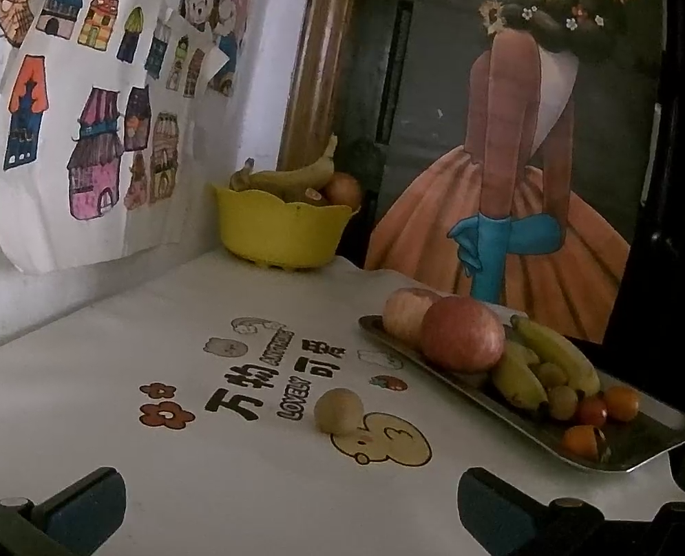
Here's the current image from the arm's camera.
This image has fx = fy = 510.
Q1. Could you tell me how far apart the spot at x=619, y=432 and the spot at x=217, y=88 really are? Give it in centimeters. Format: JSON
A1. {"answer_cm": 61.9}

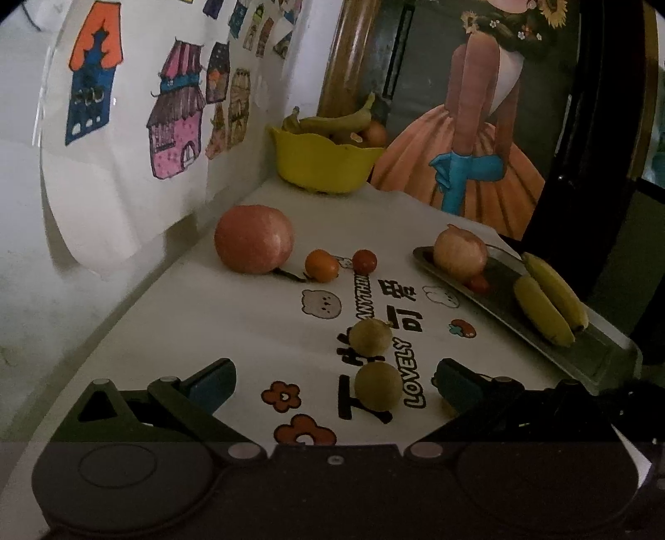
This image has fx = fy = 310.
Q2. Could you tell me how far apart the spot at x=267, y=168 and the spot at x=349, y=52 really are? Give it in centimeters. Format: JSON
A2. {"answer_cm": 30.8}

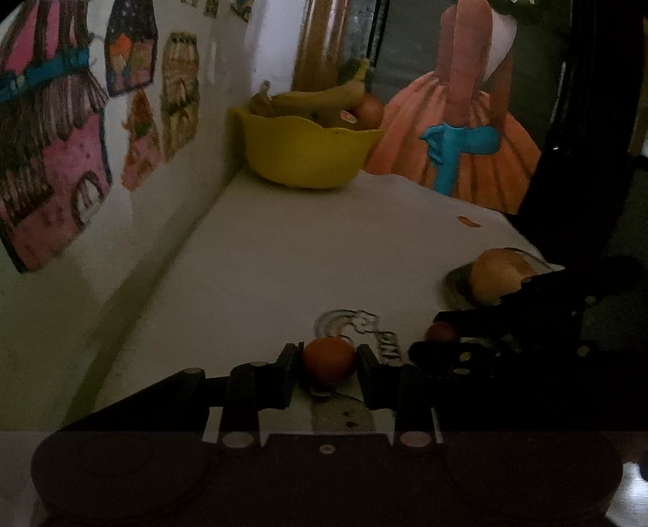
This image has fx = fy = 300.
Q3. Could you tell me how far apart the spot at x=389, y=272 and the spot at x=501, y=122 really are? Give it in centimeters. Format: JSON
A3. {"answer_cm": 75.3}

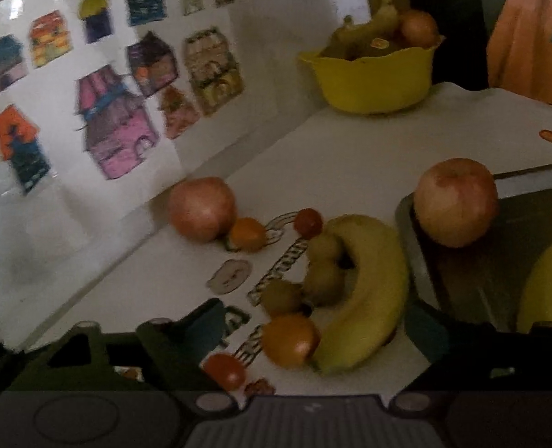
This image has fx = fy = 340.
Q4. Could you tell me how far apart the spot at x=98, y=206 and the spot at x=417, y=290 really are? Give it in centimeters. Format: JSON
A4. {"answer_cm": 29.3}

